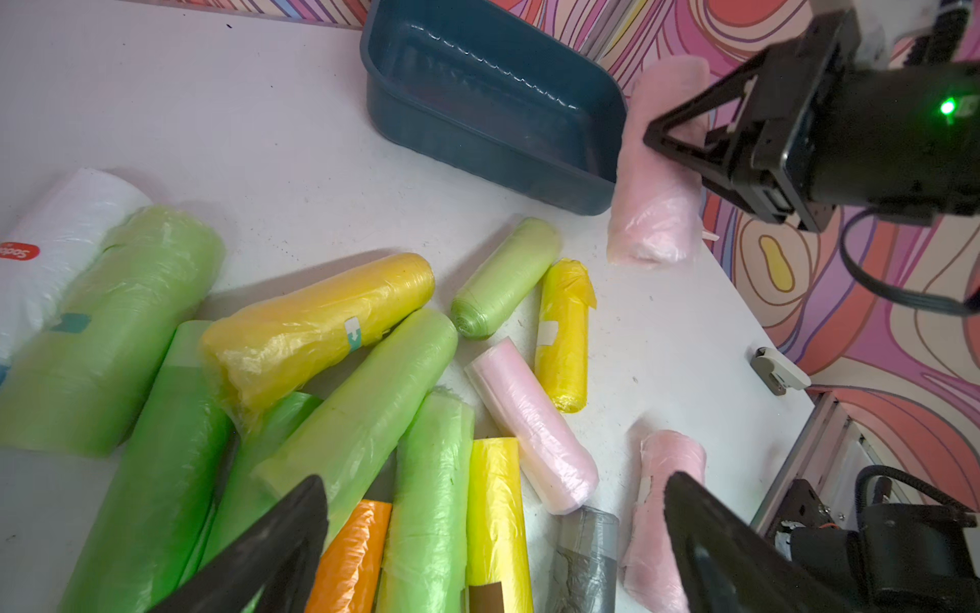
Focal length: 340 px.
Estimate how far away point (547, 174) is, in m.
0.396
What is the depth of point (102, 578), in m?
0.153
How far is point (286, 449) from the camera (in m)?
0.183
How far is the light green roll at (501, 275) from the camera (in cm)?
31.4
